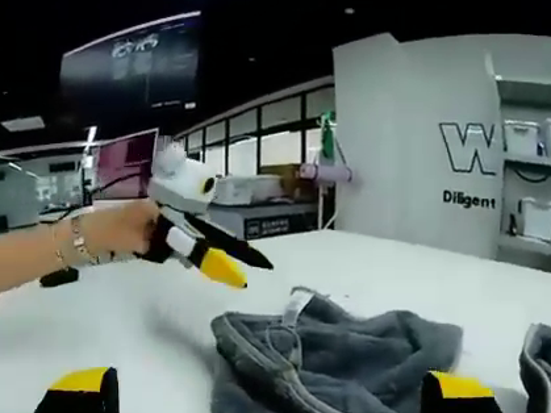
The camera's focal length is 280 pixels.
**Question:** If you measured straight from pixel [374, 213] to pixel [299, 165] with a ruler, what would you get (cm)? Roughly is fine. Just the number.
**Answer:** 92

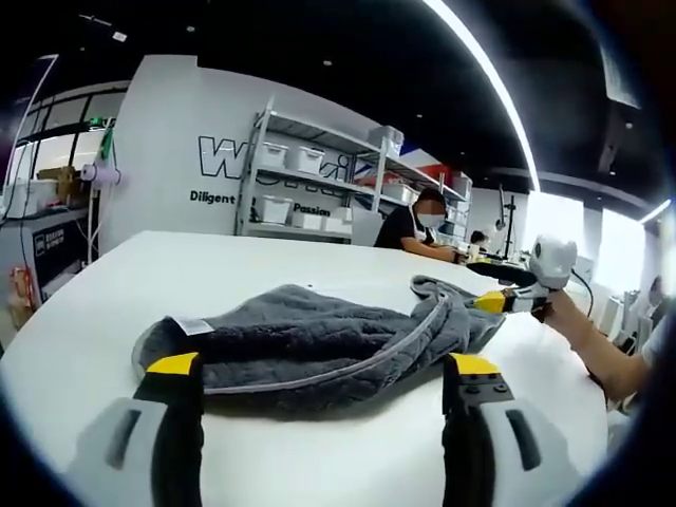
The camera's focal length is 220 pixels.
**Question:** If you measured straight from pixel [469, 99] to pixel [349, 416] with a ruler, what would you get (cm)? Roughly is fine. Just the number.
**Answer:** 344

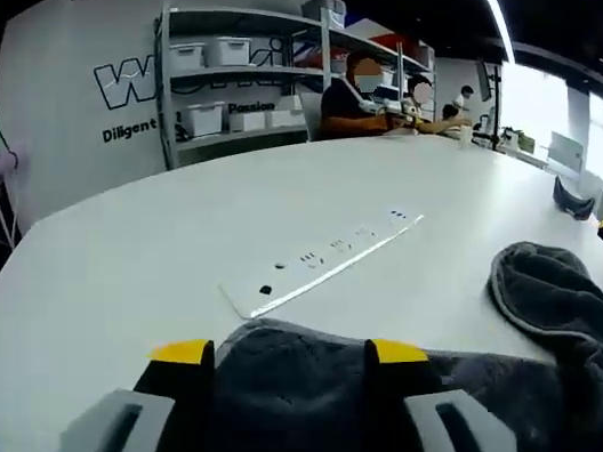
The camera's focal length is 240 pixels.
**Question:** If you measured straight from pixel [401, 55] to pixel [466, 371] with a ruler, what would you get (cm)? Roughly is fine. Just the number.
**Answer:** 390

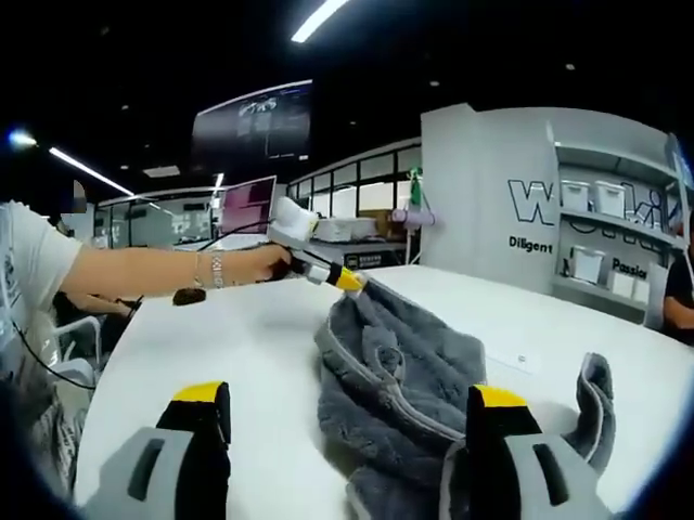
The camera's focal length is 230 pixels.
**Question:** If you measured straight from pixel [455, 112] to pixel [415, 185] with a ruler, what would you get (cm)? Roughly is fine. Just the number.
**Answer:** 122

